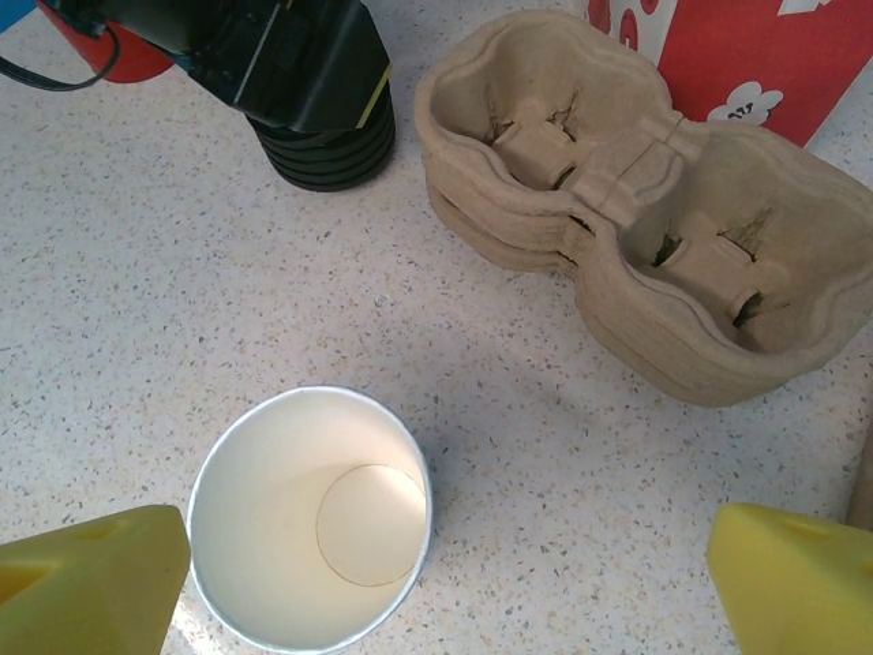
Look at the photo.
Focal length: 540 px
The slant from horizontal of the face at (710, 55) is 86°.
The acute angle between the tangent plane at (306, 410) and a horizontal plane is 85°.
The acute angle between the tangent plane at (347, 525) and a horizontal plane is 1°.
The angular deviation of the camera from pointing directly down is 23°.
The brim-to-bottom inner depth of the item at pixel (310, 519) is 4.3 in.
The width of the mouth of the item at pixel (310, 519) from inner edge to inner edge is 3.0 in.
